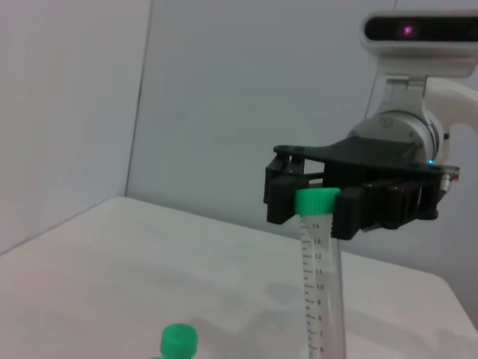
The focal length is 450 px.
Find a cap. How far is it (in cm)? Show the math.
Location: (180, 336)
Opposite edges: (161, 341), (197, 341)
Size in pixels = 197 - 161 = 36 px
Real size: about 2.1 cm
Depth = focal length * real size / size in pixels = 450 * 2.1 / 36 = 26.2 cm
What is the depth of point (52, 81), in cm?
53.9
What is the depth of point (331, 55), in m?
0.727
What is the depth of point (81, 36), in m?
0.574
